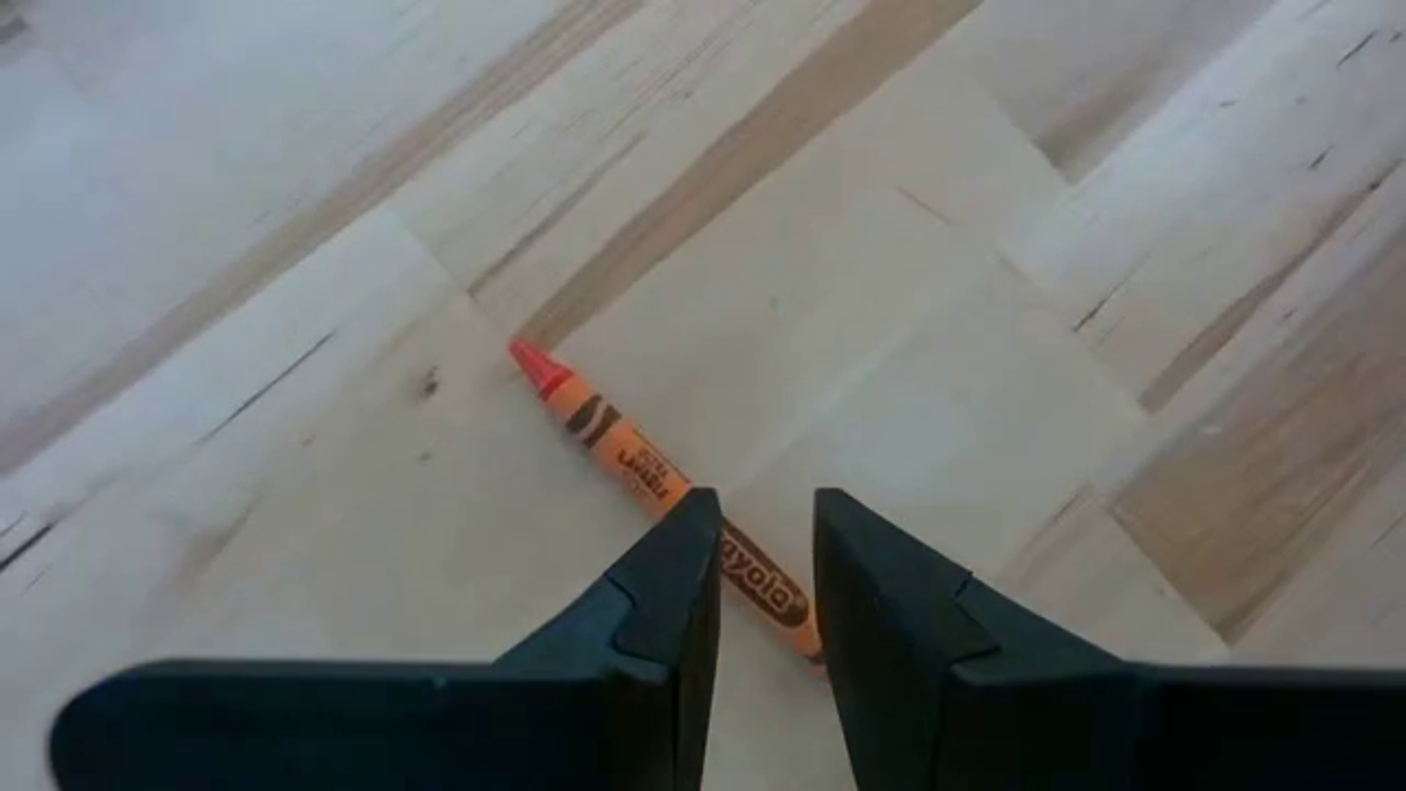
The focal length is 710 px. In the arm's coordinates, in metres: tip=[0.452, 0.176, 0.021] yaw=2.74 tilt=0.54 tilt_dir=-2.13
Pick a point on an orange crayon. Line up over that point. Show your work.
Orange crayon: pixel (627, 449)
Going straight down, the gripper lands at: (747, 528)
Gap right in the image ≈ -0.022 m
Gap up in the image ≈ 0.014 m
Image right, in the arm's axes = (cos(yaw), sin(yaw)) = (cos(2.74), sin(2.74)) = (-0.920, 0.391)
Image up, in the arm's axes = (-sin(yaw), cos(yaw)) = (-0.391, -0.920)
Move = gap right × image right + gap up × image up = -0.022 × (-0.920, 0.391) + 0.014 × (-0.391, -0.920) = (0.015, -0.021) m
Goal = tip + move = (0.452, 0.176) + (0.015, -0.021) = (0.467, 0.155) m
Distance to move = √(0.015² + (-0.021)²) = 0.026 m
Lined up to begin with (within 0.02 m)? 0.026 ≥ 0.02, so no
